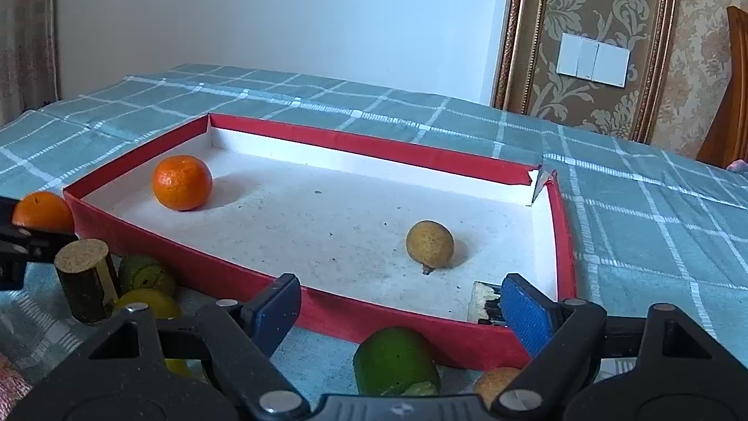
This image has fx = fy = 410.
Operator: If the small orange at <181, 180> and the small yellow-brown fruit at <428, 242> were packed in a box in reverse order from how the photo shows them, which side would the small yellow-brown fruit at <428, 242> be on, left or right?
Robot: left
Operator: Nudging the small orange at <181, 180> so it sits nearer the image's vertical centre line means moving it which way, left or right?
Robot: right
